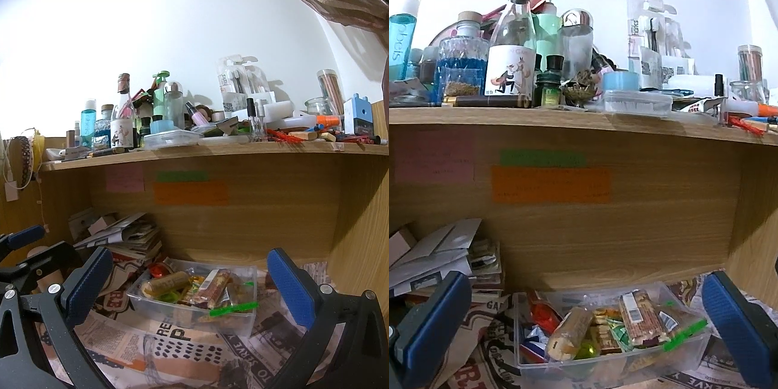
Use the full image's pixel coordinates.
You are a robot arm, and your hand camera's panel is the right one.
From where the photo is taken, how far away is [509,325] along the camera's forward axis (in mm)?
403

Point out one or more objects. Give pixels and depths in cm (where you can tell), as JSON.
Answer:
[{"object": "brown roll", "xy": [569, 332], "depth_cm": 29.3}, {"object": "long bar", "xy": [637, 316], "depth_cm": 33.5}, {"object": "green clip", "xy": [685, 334], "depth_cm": 31.2}, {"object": "clear plastic box", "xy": [683, 359]}]

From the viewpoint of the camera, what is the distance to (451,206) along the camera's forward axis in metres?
0.439

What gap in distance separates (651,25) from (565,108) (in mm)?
282

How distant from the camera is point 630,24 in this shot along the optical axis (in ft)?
1.304

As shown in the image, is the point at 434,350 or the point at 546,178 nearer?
the point at 434,350

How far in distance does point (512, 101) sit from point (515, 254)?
12.51 inches

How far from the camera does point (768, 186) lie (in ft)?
1.576

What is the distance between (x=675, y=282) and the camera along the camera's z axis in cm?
58.0

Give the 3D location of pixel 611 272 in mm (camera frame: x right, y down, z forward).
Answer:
(55, 154, 539)

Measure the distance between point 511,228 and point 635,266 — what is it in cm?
25.7

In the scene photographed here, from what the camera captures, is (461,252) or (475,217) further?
(475,217)

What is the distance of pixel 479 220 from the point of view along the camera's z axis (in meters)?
0.428

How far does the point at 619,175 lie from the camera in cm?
49.7

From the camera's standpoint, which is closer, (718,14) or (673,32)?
(673,32)

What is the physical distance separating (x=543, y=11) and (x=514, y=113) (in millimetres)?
228

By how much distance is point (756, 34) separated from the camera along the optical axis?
0.496 metres

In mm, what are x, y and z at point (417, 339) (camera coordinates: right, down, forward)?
(-47, 41, 61)
